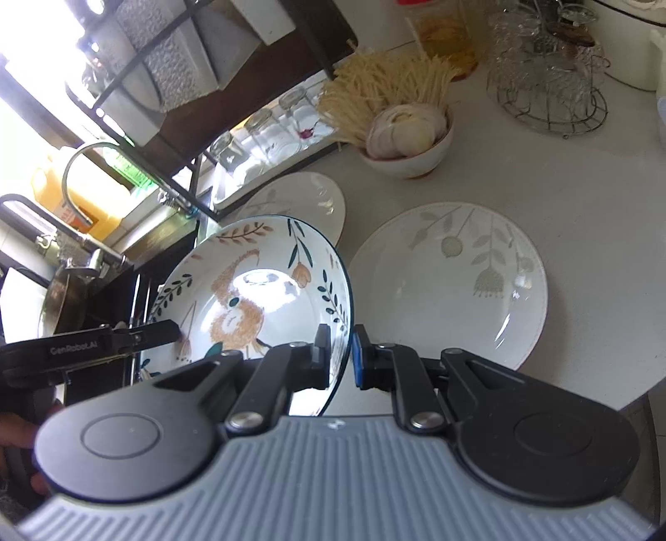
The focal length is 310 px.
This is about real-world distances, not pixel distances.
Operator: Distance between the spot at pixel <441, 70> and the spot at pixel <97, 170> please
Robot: ~835 mm.
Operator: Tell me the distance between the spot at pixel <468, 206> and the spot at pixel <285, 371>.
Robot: ~250 mm.
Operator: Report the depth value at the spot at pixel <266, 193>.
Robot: ~434 mm.
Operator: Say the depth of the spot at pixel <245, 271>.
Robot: ~221 mm.
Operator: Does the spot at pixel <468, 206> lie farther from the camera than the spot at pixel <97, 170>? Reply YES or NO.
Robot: NO.
